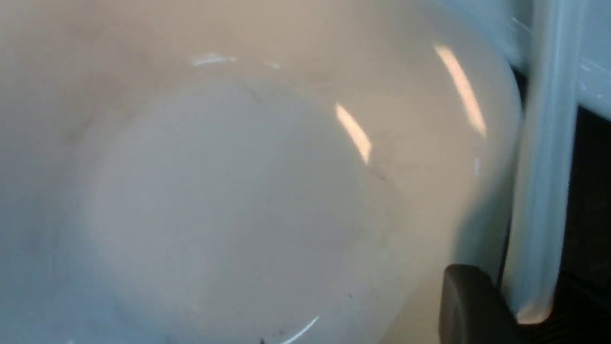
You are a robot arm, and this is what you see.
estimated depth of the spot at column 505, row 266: 0.12 m.
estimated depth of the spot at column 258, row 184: 0.15 m.
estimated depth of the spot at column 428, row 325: 0.14 m.
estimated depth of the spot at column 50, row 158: 0.14 m.
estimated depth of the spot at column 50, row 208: 0.14 m.
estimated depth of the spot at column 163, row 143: 0.15 m.
